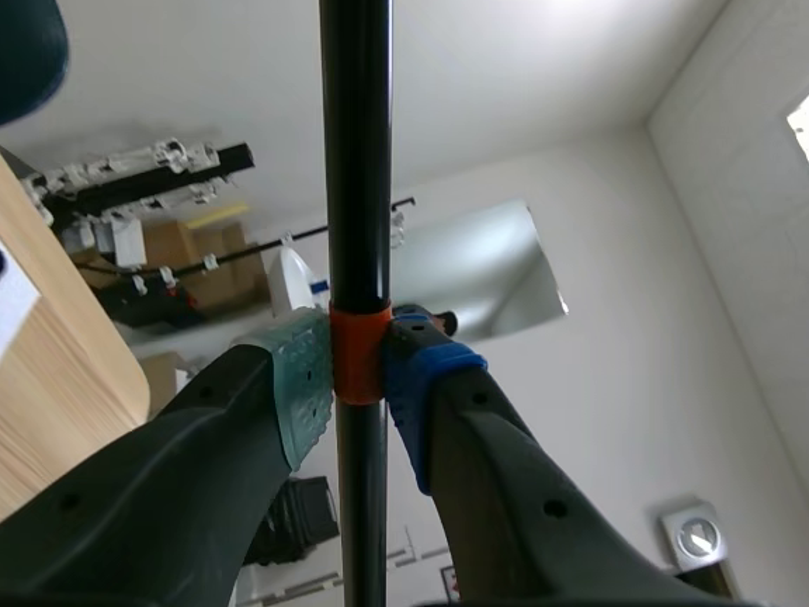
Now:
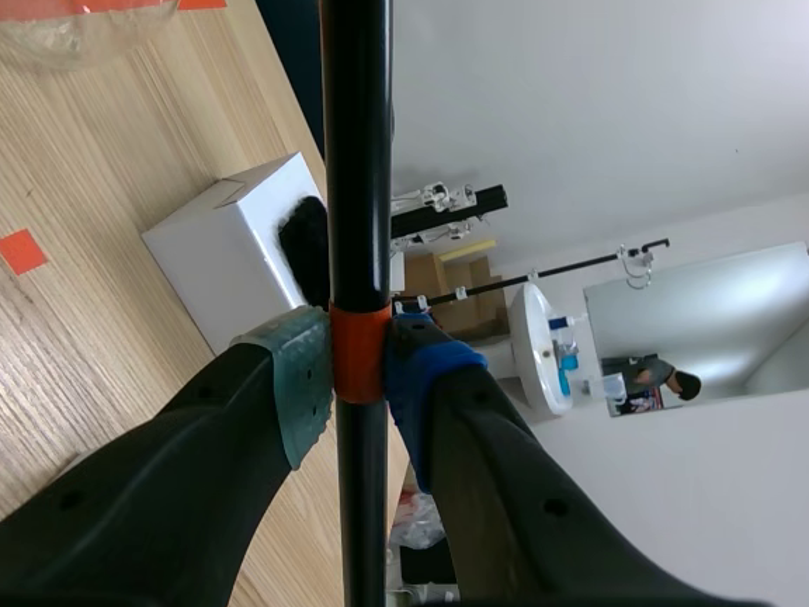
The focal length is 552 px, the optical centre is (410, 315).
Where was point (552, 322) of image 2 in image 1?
[314, 286]
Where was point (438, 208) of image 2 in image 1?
[176, 169]
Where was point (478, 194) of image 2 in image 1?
[220, 153]
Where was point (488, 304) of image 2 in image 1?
[245, 272]
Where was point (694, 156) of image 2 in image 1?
[432, 119]
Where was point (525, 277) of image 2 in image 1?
[279, 241]
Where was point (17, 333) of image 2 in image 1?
out of view
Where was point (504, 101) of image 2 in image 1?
[239, 49]
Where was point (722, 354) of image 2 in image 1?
[469, 303]
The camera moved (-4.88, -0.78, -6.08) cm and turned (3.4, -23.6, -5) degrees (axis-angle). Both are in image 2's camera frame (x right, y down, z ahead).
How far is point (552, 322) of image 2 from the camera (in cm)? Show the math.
Match in image 1: (314, 286)
Lens distortion: small
With the camera's turn undone = (314, 286) rotated by (-3.4, 23.6, 5) degrees = (546, 321)
Disparity in x = 546 - 552 = -6 px, too small to triangulate
Depth ≈ 263.7 cm
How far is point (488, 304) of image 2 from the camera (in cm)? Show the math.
Match in image 1: (245, 272)
Lens distortion: small
With the camera's turn undone = (245, 272) rotated by (-3.4, 23.6, 5) degrees = (480, 302)
Disparity in x = 480 - 488 = -8 px, too small to triangulate
Depth ≈ 268.1 cm
